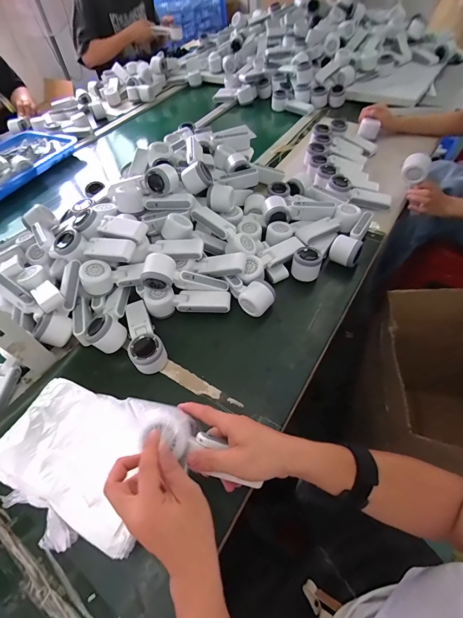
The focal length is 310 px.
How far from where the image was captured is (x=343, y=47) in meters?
1.163

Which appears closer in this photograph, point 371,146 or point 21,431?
point 21,431

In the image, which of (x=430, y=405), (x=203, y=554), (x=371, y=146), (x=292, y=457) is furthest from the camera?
(x=430, y=405)

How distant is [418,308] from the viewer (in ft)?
3.217

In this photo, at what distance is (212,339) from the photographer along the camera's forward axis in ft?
1.909

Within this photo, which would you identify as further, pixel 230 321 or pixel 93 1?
pixel 93 1

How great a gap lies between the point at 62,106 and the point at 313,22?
1.082m

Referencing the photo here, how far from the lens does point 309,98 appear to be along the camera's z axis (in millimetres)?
1093

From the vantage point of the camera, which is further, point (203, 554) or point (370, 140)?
point (370, 140)

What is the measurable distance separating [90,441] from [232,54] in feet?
5.128

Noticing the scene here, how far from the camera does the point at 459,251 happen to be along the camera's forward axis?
89.4cm

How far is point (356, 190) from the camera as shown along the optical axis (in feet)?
2.570

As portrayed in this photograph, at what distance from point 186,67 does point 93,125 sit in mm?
539

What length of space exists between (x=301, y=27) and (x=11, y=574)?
5.722ft

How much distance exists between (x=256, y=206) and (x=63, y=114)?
1024 millimetres

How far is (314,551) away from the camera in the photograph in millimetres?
514

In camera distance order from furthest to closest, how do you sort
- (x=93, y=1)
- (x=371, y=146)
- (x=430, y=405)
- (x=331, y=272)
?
(x=93, y=1) → (x=430, y=405) → (x=371, y=146) → (x=331, y=272)

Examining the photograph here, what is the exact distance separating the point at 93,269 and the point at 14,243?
1.030ft

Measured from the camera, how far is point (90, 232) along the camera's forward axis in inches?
24.53

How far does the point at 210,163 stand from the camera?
0.808 meters

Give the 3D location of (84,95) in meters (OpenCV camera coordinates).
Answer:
(-0.641, -0.929, 1.338)

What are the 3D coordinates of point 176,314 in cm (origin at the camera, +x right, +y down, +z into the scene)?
(-11.1, 1.0, 61.6)

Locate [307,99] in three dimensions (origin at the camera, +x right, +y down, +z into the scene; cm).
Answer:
(27.1, -74.9, 109.8)
